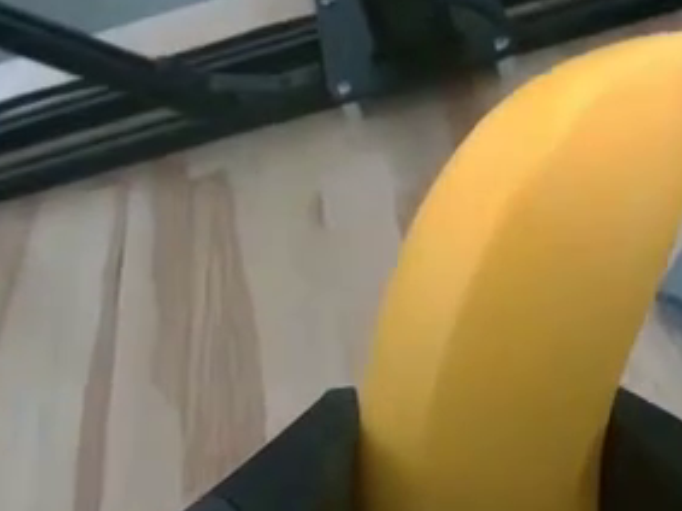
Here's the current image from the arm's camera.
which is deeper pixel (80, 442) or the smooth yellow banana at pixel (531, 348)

pixel (80, 442)

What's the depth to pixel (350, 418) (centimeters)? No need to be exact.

around 9 cm

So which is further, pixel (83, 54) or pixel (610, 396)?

pixel (83, 54)

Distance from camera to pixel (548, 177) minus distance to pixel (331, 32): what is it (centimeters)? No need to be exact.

around -47 cm

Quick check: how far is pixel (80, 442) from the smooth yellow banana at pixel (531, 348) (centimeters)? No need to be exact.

around 39 cm

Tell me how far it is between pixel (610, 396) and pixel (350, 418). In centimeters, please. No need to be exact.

around 3 cm

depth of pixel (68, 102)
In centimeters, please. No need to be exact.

around 60 cm

